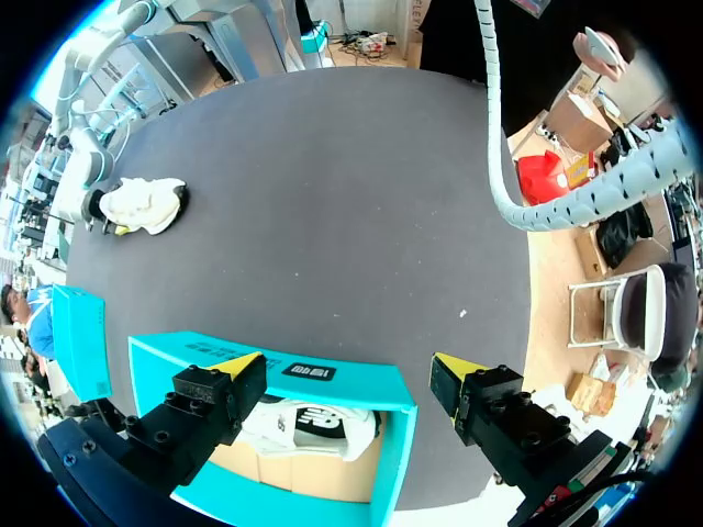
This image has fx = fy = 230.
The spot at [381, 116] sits 377 mm from the camera.
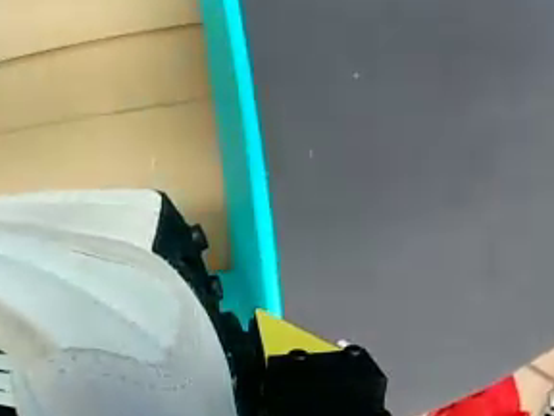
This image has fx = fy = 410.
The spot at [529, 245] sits 425 mm from the camera.
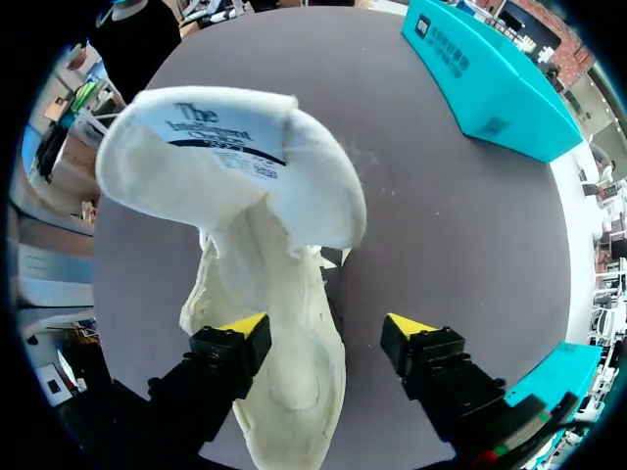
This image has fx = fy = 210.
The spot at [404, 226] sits 202 mm from the camera.
